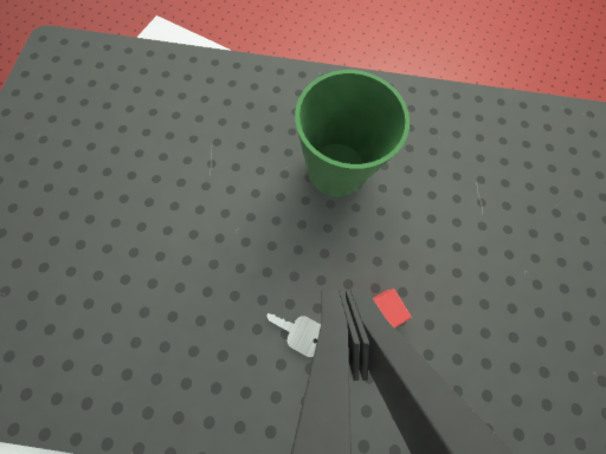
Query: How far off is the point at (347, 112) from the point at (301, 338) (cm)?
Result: 18.4cm
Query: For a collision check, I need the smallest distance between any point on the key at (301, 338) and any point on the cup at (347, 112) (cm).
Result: 10.4cm
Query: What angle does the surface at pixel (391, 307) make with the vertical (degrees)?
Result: 90°
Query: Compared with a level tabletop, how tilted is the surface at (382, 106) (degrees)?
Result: 81°
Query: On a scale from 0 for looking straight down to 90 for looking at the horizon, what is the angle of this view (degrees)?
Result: 16°
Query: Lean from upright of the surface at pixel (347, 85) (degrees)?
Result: 9°
